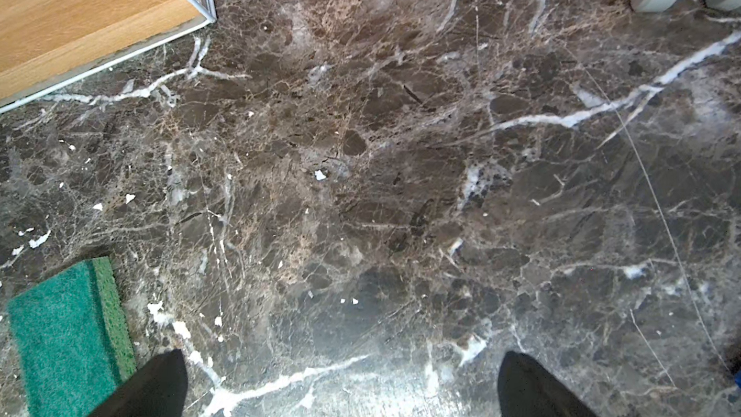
Is the green sponge at (69, 326) left or right of the gripper, and by how much (cm)? Answer: left by 18.7 centimeters
How far is the green sponge at (69, 326) in front of your fingers, counting only the gripper's forward direction (cm)? Answer: about 10.7 centimeters
